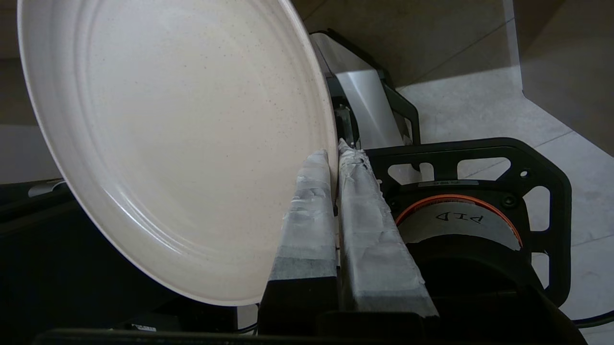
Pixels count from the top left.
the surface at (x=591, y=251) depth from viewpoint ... 91.1 cm
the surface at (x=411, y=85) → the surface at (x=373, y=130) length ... 28.3 cm
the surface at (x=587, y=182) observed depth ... 84.0 cm
